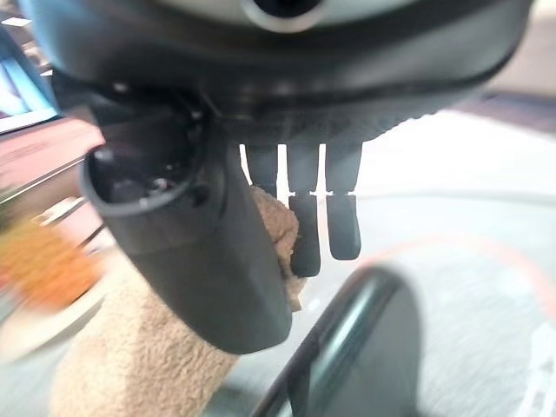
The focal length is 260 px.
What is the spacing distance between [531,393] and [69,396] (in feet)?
0.62

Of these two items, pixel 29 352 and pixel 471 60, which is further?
pixel 29 352

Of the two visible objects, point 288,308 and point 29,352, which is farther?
point 29,352

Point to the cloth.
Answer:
(131, 355)

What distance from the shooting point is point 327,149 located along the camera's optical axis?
100 mm

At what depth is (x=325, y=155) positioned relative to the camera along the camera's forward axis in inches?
4.05

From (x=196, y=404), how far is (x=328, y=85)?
11.5cm

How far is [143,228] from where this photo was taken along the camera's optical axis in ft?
0.17

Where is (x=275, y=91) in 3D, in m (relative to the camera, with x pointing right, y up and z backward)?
(0.000, 0.025, -0.052)

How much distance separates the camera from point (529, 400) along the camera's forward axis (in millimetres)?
112

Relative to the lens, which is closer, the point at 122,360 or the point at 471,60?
the point at 471,60

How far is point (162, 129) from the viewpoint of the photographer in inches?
1.98

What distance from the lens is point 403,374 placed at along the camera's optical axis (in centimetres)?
13.0

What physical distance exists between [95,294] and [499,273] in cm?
36.6

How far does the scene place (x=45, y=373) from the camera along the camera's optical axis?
223mm

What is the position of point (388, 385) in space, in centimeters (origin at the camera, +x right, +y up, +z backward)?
(5.3, -8.0, -12.6)

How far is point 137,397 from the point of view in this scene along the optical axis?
8.9 centimetres

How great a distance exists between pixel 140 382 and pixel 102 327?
24mm
